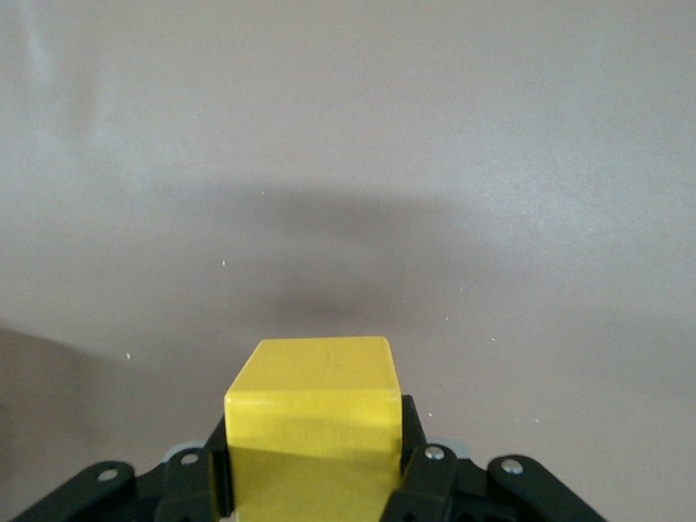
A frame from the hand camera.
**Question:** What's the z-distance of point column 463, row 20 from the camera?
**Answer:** 336 mm

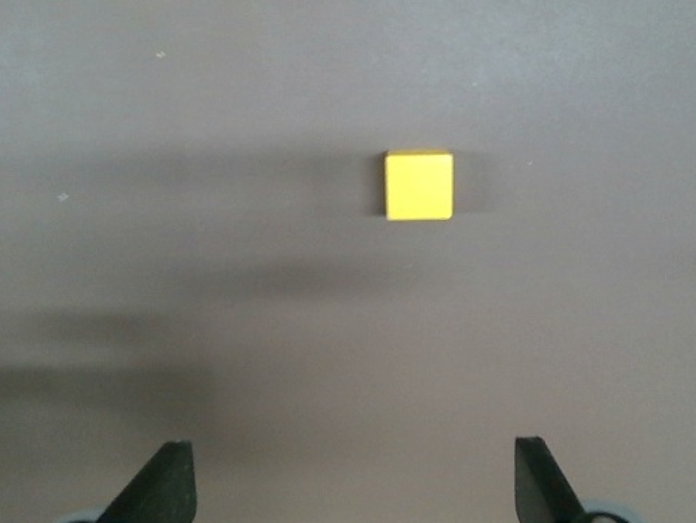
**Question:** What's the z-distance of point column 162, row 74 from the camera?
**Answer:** 455 mm

